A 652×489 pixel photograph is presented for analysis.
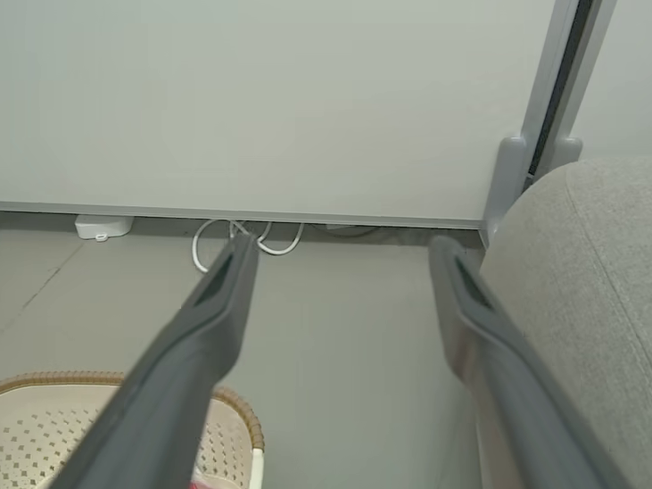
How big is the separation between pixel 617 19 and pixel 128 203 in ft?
2.568

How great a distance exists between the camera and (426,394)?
0.569 meters

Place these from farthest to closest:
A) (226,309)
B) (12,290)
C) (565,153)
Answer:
(12,290)
(565,153)
(226,309)

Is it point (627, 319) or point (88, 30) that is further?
point (88, 30)

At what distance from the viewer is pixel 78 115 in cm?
66.5

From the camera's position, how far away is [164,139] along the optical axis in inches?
26.65

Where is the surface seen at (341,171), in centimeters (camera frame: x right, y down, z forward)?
(2.3, -11.6, 68.6)

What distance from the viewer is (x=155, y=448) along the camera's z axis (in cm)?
6.4

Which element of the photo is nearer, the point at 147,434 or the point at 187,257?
the point at 147,434

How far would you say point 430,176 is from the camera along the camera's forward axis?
26.61 inches

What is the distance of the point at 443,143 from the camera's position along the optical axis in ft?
2.091

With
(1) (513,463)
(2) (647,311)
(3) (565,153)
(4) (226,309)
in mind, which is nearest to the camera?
(1) (513,463)

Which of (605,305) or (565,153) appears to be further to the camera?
(565,153)

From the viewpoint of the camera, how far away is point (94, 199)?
2.518 ft

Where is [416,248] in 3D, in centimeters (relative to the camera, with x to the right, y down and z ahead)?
(16.5, 0.7, 79.3)

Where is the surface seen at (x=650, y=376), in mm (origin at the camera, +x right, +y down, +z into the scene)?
(161, 66, 206)

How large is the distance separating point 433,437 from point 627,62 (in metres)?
0.546

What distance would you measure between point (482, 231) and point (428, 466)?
1.271 feet

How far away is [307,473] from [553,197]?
394mm

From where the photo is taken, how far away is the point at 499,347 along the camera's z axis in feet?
0.235

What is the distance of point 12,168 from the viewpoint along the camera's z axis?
0.739 meters

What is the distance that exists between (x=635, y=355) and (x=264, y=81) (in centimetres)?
54.1

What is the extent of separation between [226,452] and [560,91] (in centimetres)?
61.5
